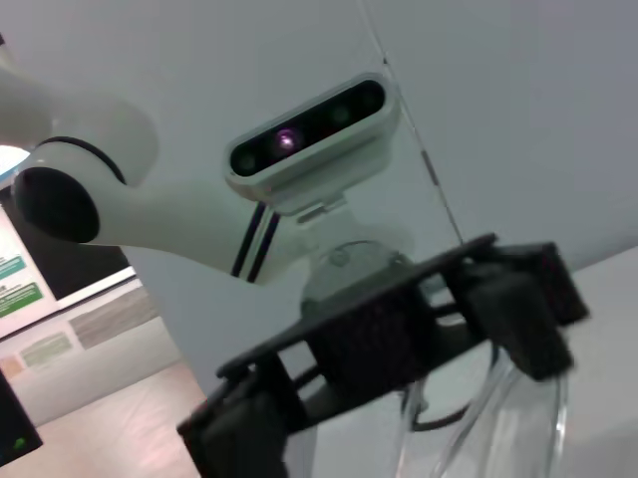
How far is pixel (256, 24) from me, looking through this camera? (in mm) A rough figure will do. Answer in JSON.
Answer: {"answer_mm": 650}
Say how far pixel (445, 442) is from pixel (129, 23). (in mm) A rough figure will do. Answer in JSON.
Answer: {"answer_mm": 529}
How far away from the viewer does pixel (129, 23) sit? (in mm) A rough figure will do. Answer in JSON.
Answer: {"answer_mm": 654}
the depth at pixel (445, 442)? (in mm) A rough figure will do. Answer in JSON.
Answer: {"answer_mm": 501}
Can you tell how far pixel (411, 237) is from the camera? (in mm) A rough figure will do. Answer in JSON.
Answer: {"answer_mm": 710}
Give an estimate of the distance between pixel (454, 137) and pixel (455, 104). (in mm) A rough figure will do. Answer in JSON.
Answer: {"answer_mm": 37}
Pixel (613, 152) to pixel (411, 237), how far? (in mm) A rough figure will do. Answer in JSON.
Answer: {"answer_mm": 242}
